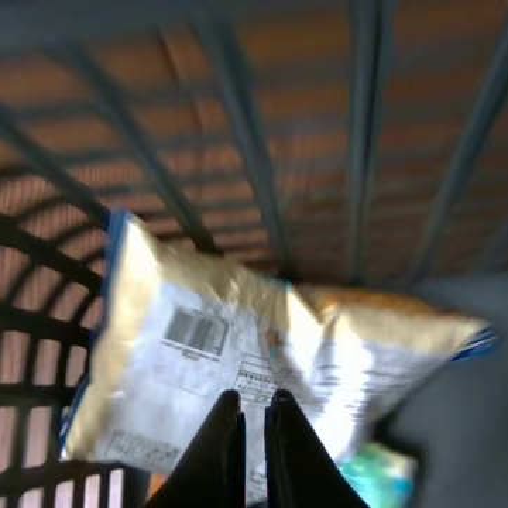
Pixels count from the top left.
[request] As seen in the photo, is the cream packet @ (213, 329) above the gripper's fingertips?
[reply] yes
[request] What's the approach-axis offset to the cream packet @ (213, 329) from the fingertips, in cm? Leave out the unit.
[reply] 9.4
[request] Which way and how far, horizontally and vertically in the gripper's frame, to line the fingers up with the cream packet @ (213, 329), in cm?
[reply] left 1.6 and down 4.5
